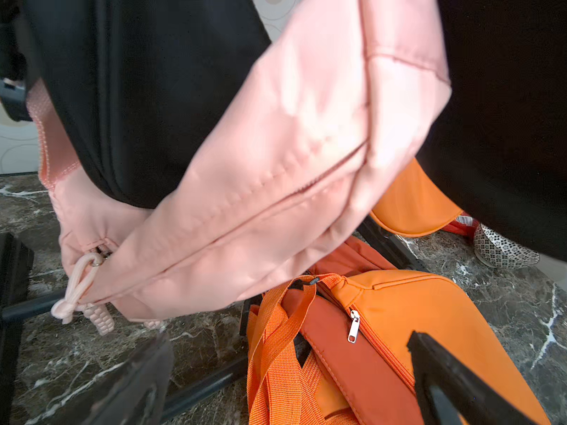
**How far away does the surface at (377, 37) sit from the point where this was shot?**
Somewhere near 7 cm.

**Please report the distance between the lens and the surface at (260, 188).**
About 9 cm.

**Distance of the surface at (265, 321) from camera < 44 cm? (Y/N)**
Y

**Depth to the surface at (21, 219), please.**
About 38 cm from the camera.

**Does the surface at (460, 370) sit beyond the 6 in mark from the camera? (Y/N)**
N

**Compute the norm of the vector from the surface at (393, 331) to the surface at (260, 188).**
Estimated: 29 cm.

